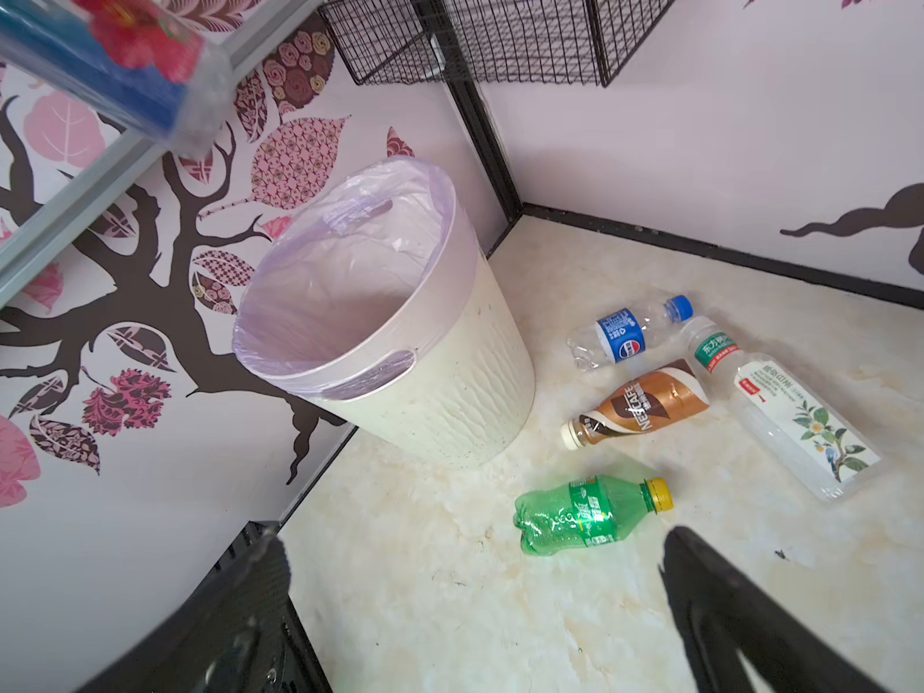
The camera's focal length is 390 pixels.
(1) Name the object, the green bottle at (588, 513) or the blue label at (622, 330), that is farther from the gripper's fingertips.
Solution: The blue label
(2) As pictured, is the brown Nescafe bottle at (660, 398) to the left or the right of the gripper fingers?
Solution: Right
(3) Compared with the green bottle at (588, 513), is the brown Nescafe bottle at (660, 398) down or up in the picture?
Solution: Up
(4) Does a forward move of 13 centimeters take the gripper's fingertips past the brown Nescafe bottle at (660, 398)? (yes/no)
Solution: No
